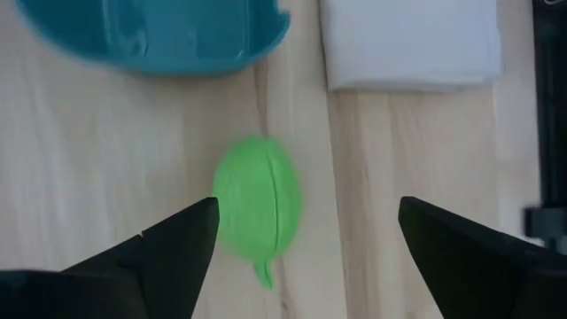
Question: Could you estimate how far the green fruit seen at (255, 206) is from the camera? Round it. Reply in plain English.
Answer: Depth: 6 inches.

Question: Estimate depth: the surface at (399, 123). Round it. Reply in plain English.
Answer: The camera is 8 inches from the surface at (399, 123).

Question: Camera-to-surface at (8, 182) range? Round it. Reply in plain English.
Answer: I'd estimate 6 inches.

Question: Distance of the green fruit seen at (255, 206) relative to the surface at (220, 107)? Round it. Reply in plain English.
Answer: It's about 3 inches.

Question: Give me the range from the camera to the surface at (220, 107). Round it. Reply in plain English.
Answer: It's roughly 7 inches from the lens.

